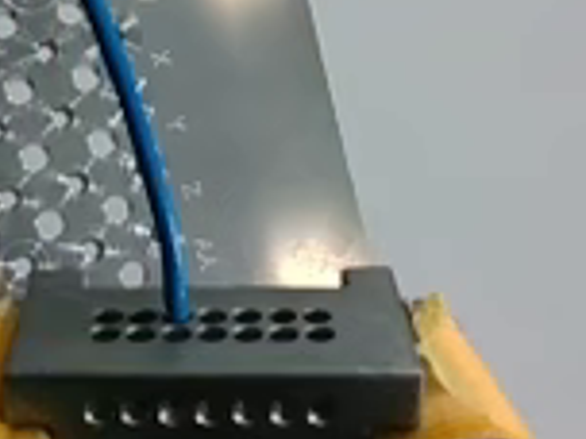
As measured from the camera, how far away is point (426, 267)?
37.6cm

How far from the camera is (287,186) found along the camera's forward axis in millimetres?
348

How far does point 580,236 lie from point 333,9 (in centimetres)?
11.1

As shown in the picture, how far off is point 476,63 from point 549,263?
0.228 ft

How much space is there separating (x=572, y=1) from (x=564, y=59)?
19 mm

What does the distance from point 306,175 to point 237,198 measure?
23mm

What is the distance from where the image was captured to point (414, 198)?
0.375m

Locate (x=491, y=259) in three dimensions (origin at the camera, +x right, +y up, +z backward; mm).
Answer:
(64, -13, -382)

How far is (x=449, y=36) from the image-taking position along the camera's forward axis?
37.8 centimetres

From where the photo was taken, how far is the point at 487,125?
38.3cm

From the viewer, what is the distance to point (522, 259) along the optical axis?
1.264 feet

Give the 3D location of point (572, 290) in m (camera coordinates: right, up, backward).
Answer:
(0.091, -0.023, -0.390)

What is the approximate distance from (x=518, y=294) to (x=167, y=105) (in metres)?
0.132

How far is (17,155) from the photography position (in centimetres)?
32.6

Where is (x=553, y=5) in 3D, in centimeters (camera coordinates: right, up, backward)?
(8.5, 7.1, -38.9)

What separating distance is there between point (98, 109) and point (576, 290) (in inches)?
6.63

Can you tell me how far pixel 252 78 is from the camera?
0.346 metres

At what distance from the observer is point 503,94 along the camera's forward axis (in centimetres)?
38.4
